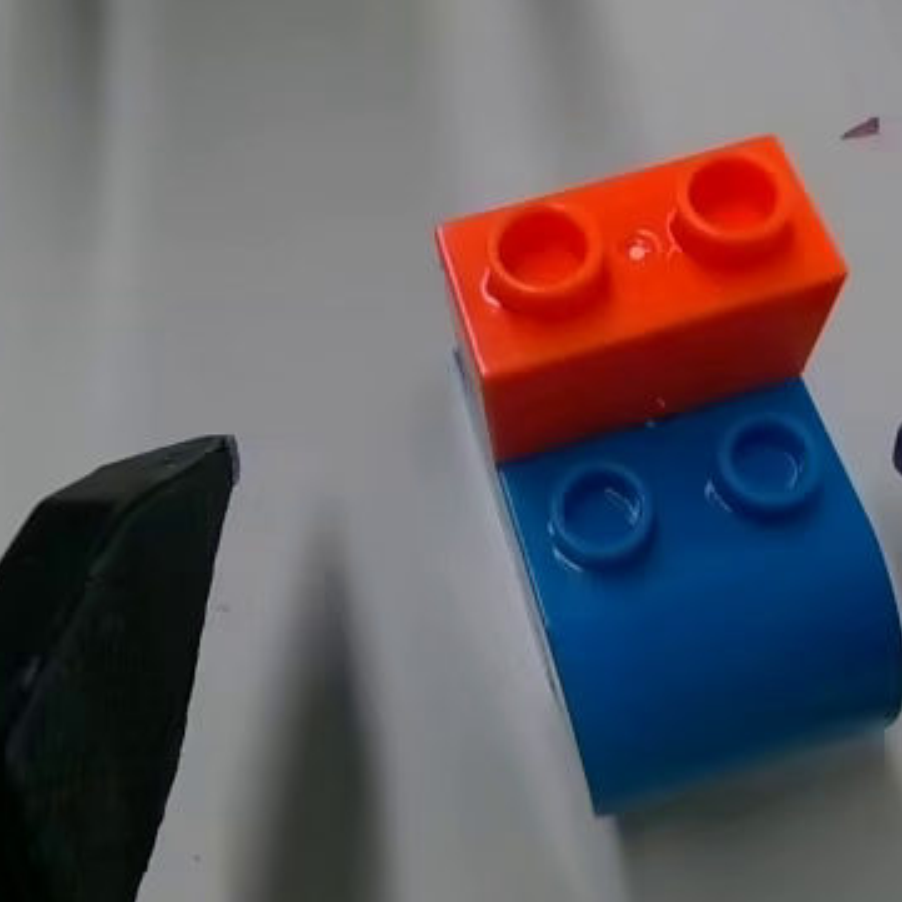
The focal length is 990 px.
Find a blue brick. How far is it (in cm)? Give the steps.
Location: (703, 565)
Endpoints: (661, 420), (760, 756)
Size in pixels = √((760 − 661)² + (756 − 420)²) = 350 px
True size ≈ 3.4 cm
Depth = focal length × true size / size in pixels = 990 × 3.4 / 350 = 9.6 cm
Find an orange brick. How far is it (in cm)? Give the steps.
Location: (643, 296)
Endpoints: (462, 344), (834, 244)
Size in pixels = √((834 − 462)² + (344 − 244)²) = 385 px
True size ≈ 3.5 cm
Depth = focal length × true size / size in pixels = 990 × 3.5 / 385 = 9.0 cm
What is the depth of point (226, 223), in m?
0.156
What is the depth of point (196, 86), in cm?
17.0
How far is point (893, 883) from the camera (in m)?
0.106
